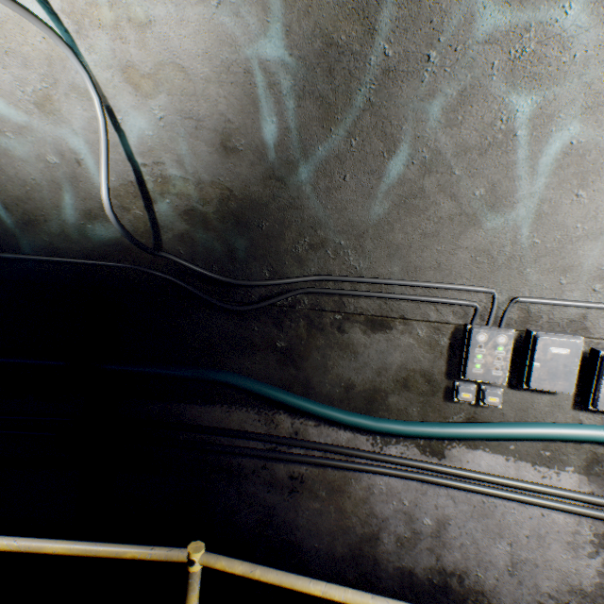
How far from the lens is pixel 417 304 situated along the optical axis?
228cm

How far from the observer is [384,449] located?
2441 mm

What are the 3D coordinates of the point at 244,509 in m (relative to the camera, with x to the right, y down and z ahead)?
(-0.49, 1.78, 2.60)

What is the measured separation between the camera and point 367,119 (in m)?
1.72

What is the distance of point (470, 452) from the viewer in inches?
91.2

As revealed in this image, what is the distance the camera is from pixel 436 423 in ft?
7.36

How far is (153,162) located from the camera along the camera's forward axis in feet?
6.61

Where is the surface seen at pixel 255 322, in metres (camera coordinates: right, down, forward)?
(-0.39, 0.17, 2.51)

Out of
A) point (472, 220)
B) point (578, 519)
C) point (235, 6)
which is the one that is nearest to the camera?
point (235, 6)

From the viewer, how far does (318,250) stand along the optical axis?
228 cm

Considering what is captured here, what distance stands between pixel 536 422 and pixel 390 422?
3.23 ft

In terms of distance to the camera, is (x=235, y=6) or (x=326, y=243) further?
(x=326, y=243)

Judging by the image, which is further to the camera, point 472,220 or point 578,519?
point 578,519

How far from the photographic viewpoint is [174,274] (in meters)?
2.42

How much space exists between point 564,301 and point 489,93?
4.56 feet

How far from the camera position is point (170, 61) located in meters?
1.61

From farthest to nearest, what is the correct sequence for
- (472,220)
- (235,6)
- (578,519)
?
(578,519)
(472,220)
(235,6)

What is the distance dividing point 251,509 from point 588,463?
2.58m

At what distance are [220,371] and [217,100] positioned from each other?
6.19 feet

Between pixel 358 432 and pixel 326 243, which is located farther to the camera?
pixel 358 432

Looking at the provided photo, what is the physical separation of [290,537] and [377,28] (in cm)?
351

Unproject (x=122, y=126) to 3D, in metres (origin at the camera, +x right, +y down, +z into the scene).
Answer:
(-1.12, -1.09, 1.88)

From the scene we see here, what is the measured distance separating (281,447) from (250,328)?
106 cm
